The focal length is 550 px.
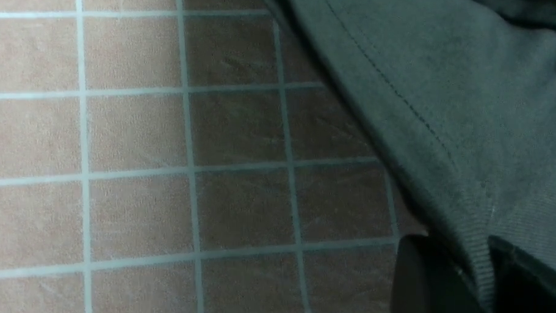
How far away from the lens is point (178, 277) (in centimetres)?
24.6

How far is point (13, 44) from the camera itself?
24.8cm

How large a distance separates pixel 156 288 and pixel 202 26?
0.127 m

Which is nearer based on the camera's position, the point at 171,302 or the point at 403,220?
the point at 171,302

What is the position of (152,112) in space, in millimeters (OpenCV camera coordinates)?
(-59, -21, 256)

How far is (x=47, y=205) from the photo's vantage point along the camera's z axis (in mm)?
239

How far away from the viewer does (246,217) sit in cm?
25.7

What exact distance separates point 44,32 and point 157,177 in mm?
87

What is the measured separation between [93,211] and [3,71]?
0.076m

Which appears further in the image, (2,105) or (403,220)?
(403,220)

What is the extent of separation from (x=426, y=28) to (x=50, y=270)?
20.9cm

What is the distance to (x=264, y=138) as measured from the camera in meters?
0.266

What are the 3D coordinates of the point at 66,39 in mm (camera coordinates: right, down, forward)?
(-100, -55, 254)

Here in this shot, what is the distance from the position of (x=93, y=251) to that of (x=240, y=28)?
0.418 ft

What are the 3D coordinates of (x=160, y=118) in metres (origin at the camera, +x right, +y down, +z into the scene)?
(-0.056, -0.018, 0.256)

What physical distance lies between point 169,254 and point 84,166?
0.055 meters

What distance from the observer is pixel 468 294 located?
0.096m

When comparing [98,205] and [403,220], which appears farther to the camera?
[403,220]

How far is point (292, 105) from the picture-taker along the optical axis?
0.272 meters

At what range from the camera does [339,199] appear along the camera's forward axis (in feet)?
0.881

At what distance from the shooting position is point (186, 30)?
10.51 inches
